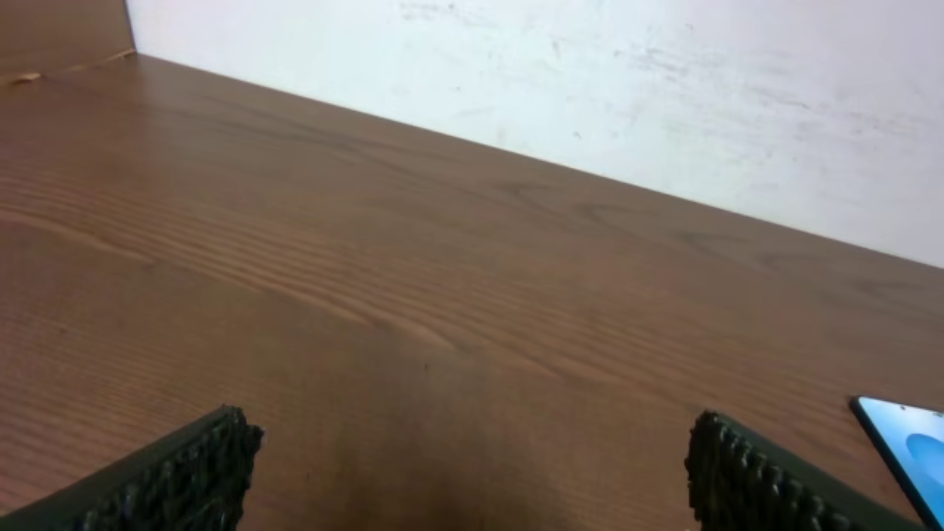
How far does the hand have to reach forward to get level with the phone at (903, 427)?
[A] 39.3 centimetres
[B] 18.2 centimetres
B
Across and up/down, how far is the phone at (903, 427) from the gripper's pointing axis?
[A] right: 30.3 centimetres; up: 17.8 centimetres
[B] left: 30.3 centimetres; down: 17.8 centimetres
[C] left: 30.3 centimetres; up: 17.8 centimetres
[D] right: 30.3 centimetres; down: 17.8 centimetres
D
